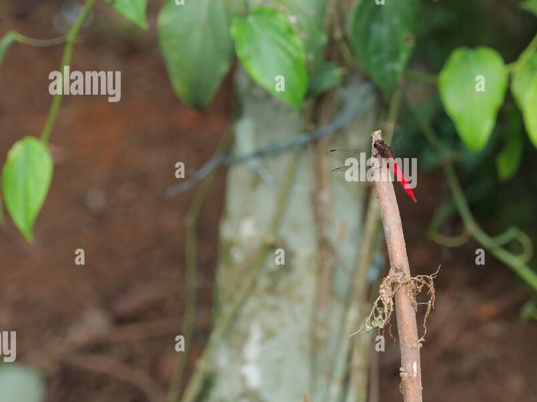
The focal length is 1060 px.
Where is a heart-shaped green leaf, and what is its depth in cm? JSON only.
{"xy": [199, 31], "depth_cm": 80.0}
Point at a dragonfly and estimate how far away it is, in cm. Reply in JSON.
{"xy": [387, 160], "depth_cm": 54.5}
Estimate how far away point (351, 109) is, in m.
0.918
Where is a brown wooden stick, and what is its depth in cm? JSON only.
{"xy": [403, 313], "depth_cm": 53.5}
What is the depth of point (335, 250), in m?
0.926
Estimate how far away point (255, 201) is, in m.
0.942
